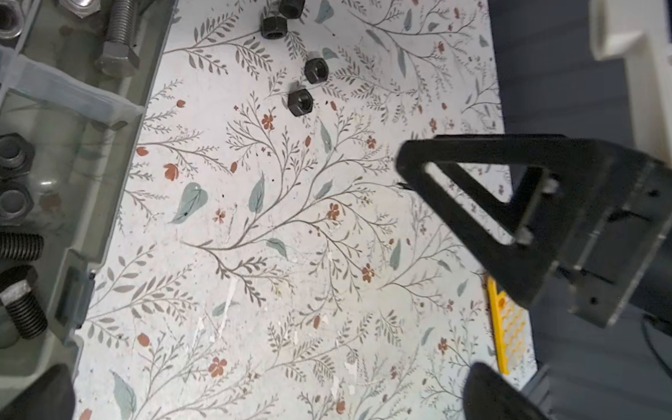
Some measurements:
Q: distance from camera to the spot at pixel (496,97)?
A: 65.8 centimeters.
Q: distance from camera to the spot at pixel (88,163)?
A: 22.0 centimeters.
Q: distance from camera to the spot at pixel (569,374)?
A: 73.6 centimeters.
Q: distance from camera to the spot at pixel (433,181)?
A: 19.7 centimeters.
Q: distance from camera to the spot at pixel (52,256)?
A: 20.8 centimeters.
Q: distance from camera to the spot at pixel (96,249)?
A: 19.2 centimeters.
